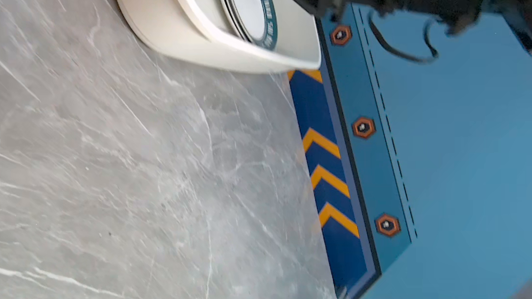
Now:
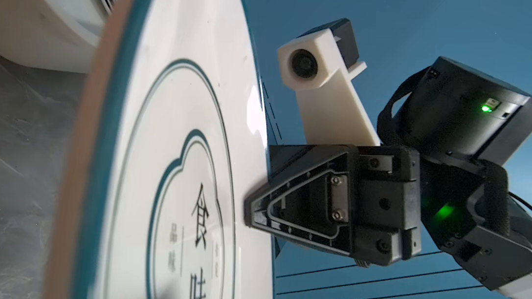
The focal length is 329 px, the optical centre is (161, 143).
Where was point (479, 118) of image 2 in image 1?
moved
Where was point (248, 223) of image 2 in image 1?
moved
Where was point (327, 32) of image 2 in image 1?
moved
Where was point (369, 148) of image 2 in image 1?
moved
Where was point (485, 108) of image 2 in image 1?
moved
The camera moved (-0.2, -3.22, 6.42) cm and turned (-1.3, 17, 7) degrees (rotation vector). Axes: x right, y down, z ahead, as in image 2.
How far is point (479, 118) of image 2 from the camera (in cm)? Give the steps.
Match in image 1: it moved, so can't triangulate
Estimated depth ≈ 22.3 cm
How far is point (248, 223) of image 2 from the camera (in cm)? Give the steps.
Match in image 1: it moved, so can't triangulate
Estimated depth ≈ 18.7 cm
